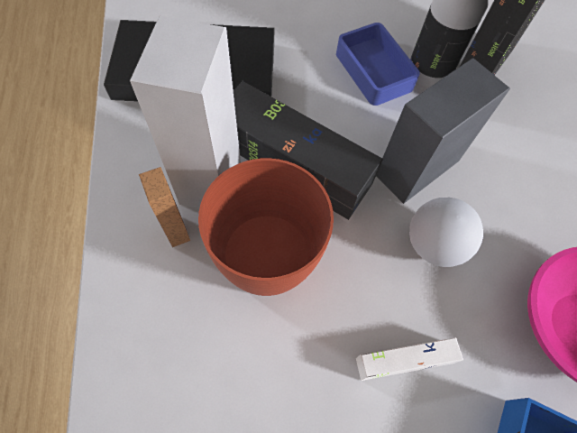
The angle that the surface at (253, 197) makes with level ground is 80°.
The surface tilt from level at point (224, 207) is 82°.
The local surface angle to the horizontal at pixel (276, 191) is 82°.
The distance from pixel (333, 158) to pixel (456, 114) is 4 in.
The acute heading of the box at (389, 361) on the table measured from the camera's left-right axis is 10°.
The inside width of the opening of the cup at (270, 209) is 4 in.
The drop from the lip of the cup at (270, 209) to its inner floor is 3 in.
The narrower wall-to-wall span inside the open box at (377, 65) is 2 in.
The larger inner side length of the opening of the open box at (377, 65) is 3 in.
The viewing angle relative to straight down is 25°.
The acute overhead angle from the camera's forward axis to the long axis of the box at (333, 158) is 61°.
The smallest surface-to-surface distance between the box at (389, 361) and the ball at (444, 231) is 2 in.
